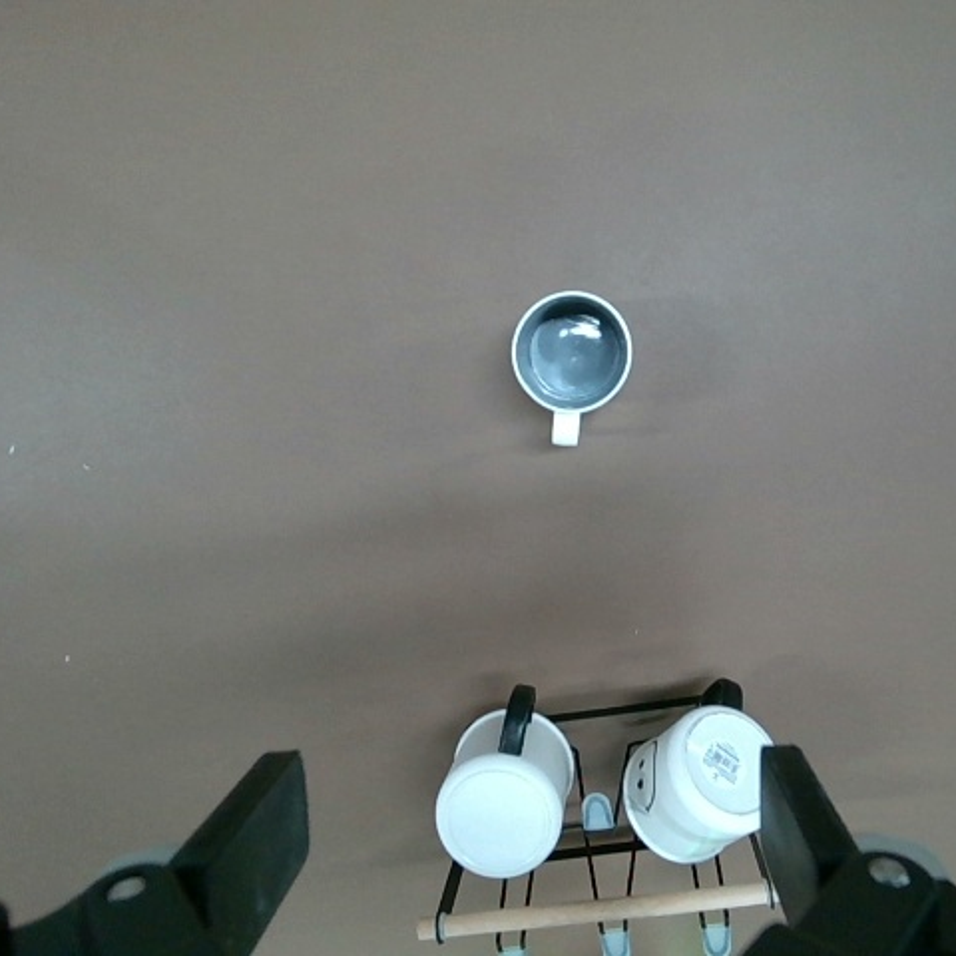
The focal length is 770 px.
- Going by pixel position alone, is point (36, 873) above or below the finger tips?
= Below
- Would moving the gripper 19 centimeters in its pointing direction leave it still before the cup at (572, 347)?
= Yes
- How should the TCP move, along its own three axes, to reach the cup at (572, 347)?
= Right by 0.6 centimeters / up by 11.1 centimeters / forward by 43.1 centimeters
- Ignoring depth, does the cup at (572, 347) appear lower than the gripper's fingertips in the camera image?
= No
